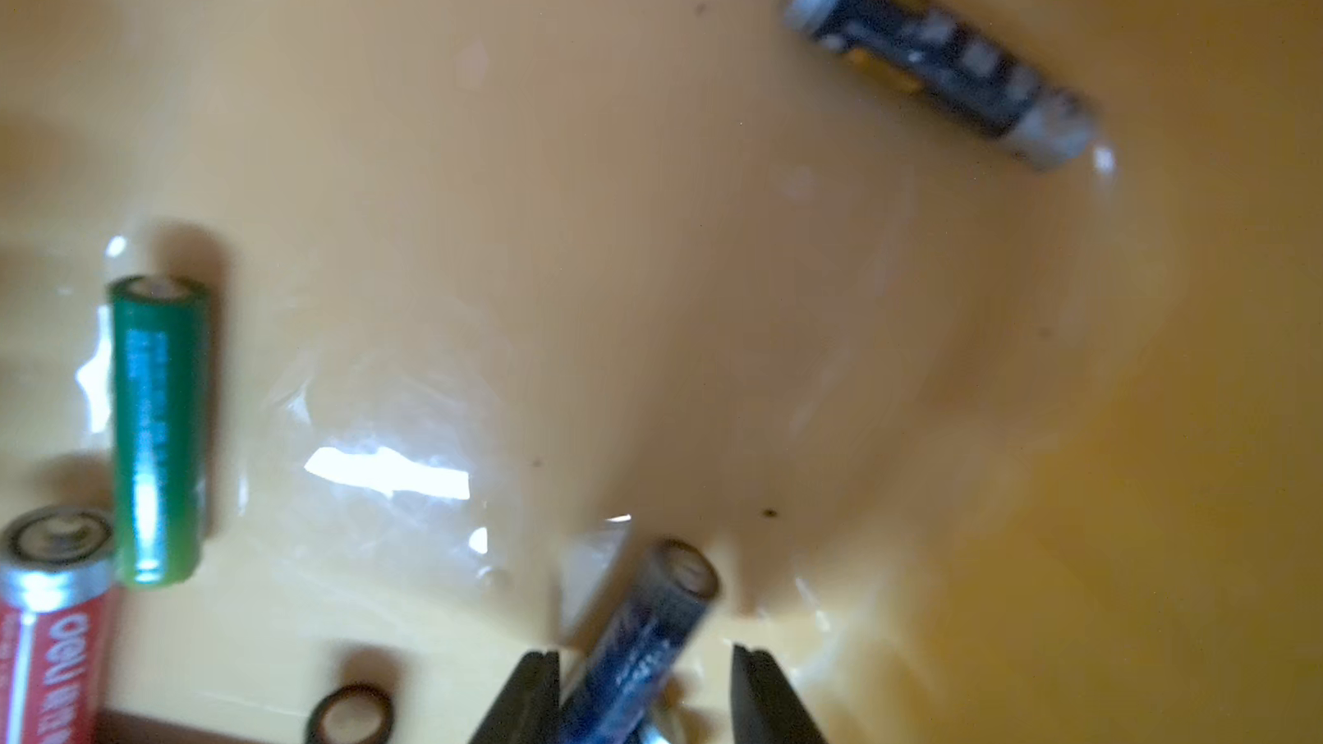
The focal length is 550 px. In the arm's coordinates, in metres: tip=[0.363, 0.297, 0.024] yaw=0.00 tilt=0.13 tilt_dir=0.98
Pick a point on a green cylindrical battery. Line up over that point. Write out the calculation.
Green cylindrical battery: at (158, 305)
Spot straight below the gripper: (639, 680)
Gap right in the picture ≈ -0.059 m
Gap up in the picture ≈ 0.063 m
Picture right, in the arm's axes = (cos(yaw), sin(yaw)) = (cos(0.00), sin(0.00)) = (1.000, 0.000)
Picture up, in the arm's axes = (-sin(yaw), cos(yaw)) = (0.000, 1.000)
Move = gap right × picture right + gap up × picture up = -0.059 × (1.000, 0.000) + 0.063 × (0.000, 1.000) = (-0.059, 0.063) m
Target = tip + move = (0.363, 0.297) + (-0.059, 0.063) = (0.304, 0.360) m
Length of the move = √((-0.059)² + 0.063²) = 0.086 m
Lined up already (within 0.02 m)? 0.086 ≥ 0.02, so no
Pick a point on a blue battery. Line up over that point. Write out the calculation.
Blue battery: at (663, 609)
Spot straight below the gripper: (639, 680)
Gap right in the picture ≈ 0.004 m
Gap up in the picture ≈ 0.016 m
Picture right, in the arm's axes = (cos(yaw), sin(yaw)) = (cos(0.00), sin(0.00)) = (1.000, 0.000)
Picture up, in the arm's axes = (-sin(yaw), cos(yaw)) = (0.000, 1.000)
Move = gap right × picture right + gap up × picture up = 0.004 × (1.000, 0.000) + 0.016 × (0.000, 1.000) = (0.004, 0.016) m
Target = tip + move = (0.363, 0.297) + (0.004, 0.016) = (0.367, 0.313) m
Length of the move = √(0.004² + 0.016²) = 0.016 m
Lined up already (within 0.02 m)? 0.016 < 0.02, so yes
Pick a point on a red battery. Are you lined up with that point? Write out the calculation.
Red battery: at (49, 617)
Spot straight below the gripper: (639, 680)
Gap right in the picture ≈ -0.083 m
Gap up in the picture ≈ 0.022 m
Picture right, in the arm's axes = (cos(yaw), sin(yaw)) = (cos(0.00), sin(0.00)) = (1.000, 0.000)
Picture up, in the arm's axes = (-sin(yaw), cos(yaw)) = (0.000, 1.000)
Move = gap right × picture right + gap up × picture up = -0.083 × (1.000, 0.000) + 0.022 × (0.000, 1.000) = (-0.083, 0.022) m
Target = tip + move = (0.363, 0.297) + (-0.083, 0.022) = (0.280, 0.319) m
Length of the move = √((-0.083)² + 0.022²) = 0.086 m
Lined up (within 0.02 m)? 0.086 ≥ 0.02, so no
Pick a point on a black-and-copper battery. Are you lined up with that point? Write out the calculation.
Black-and-copper battery: at (865, 14)
Spot straight below the gripper: (639, 680)
Gap right in the picture ≈ 0.025 m
Gap up in the picture ≈ 0.094 m
Picture right, in the arm's axes = (cos(yaw), sin(yaw)) = (cos(0.00), sin(0.00)) = (1.000, 0.000)
Picture up, in the arm's axes = (-sin(yaw), cos(yaw)) = (0.000, 1.000)
Move = gap right × picture right + gap up × picture up = 0.025 × (1.000, 0.000) + 0.094 × (0.000, 1.000) = (0.025, 0.094) m
Target = tip + move = (0.363, 0.297) + (0.025, 0.094) = (0.388, 0.391) m
Length of the move = √(0.025² + 0.094²) = 0.097 m
Lined up (within 0.02 m)? 0.097 ≥ 0.02, so no
